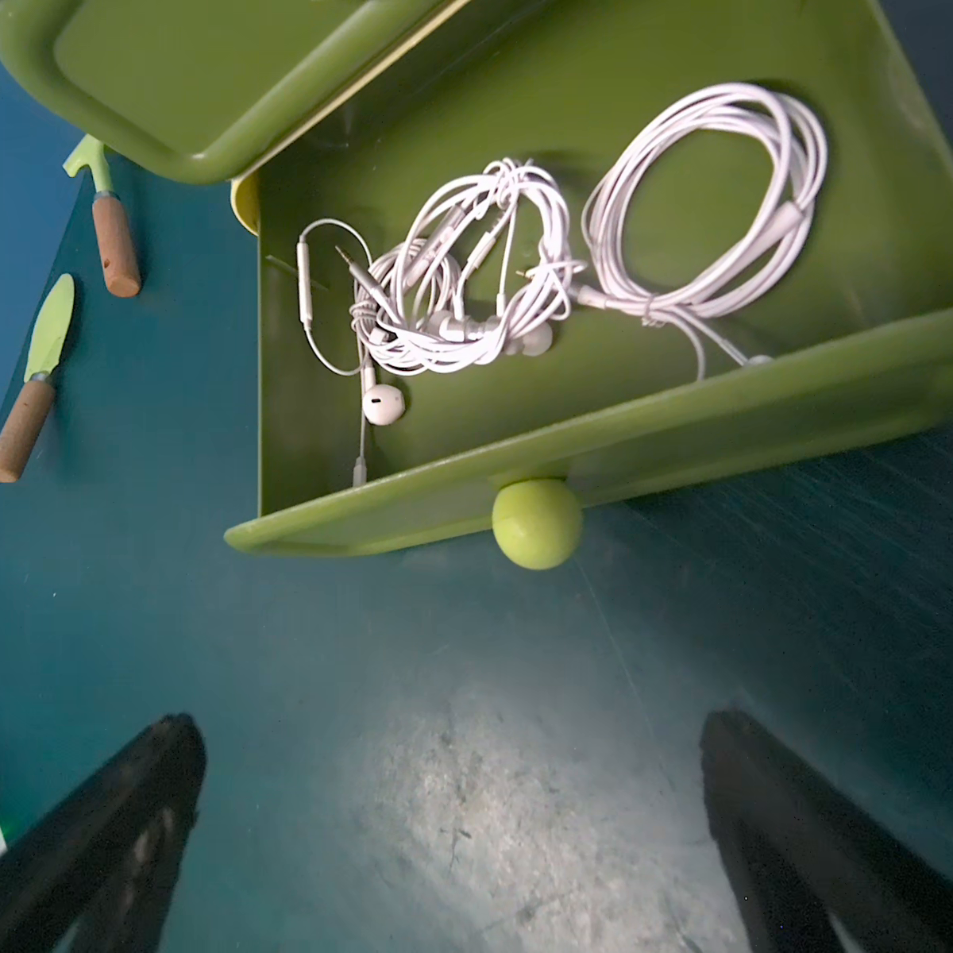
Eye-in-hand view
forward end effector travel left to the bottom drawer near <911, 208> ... 0.073m
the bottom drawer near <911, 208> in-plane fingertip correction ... 0.110m to the right, 0.080m up
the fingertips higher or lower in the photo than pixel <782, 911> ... higher
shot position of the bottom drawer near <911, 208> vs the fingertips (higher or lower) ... higher
